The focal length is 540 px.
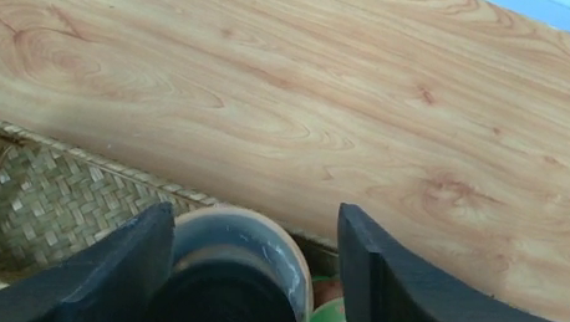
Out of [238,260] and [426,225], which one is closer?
[238,260]

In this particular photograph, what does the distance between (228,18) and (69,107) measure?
0.415 ft

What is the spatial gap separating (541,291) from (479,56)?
17.1 cm

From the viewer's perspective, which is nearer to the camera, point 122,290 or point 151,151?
point 122,290

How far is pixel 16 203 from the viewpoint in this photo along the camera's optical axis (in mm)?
343

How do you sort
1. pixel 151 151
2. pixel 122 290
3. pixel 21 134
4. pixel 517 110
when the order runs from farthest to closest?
pixel 517 110, pixel 151 151, pixel 21 134, pixel 122 290

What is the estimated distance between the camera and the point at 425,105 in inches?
15.11

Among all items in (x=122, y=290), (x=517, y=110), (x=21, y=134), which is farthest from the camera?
(x=517, y=110)

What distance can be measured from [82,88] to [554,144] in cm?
33.6

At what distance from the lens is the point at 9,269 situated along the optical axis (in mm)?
336

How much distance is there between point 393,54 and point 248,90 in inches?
4.31

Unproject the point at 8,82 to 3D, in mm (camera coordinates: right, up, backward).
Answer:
(-188, 53, -356)

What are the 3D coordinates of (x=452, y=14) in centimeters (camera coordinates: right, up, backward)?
(12.5, 11.0, -39.8)

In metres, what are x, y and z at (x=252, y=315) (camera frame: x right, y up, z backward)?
(-0.006, -0.030, -0.105)

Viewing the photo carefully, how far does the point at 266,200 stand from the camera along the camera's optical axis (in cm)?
36.2

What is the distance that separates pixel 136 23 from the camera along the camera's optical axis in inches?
14.65

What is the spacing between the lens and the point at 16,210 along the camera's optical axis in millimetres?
342

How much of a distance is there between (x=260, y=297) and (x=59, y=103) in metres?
0.300

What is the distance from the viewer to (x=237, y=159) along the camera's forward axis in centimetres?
36.4

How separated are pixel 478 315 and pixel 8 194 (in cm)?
33.8

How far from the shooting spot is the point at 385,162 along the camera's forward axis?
37.4 centimetres

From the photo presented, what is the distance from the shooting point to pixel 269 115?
0.371 meters
